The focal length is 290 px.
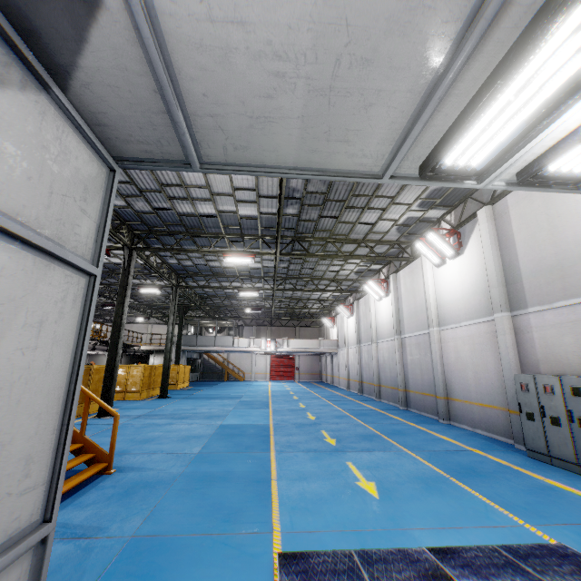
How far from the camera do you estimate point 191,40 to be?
68.3 inches

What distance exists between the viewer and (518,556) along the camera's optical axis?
3713mm

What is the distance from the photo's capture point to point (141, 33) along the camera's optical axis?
5.41 ft

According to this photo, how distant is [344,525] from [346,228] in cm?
1259

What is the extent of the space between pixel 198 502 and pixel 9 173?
18.5ft

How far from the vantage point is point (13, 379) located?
1.75 m

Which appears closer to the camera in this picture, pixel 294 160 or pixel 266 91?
pixel 266 91

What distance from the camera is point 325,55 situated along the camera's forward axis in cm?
181

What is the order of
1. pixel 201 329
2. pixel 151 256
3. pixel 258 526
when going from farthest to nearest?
1. pixel 201 329
2. pixel 151 256
3. pixel 258 526

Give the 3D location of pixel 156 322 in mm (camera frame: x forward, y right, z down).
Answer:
(43750, -20166, 4854)

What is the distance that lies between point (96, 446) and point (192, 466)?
7.21 ft

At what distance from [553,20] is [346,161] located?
1.50m

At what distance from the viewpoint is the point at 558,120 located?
2.20 metres

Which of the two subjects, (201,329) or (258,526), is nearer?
(258,526)

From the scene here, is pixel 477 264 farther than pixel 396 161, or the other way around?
pixel 477 264

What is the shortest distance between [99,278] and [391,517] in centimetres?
548

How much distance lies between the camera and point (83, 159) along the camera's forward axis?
2.35m

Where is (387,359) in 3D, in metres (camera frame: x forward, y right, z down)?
(19.25, 6.41, 4.60)

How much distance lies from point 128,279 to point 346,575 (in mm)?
14687

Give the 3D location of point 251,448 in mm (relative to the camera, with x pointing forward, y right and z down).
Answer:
(8531, -1133, 4626)

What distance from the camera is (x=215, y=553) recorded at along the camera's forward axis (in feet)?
12.4

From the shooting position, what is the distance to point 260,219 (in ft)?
46.1

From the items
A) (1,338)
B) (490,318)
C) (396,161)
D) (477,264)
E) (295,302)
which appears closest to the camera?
(1,338)
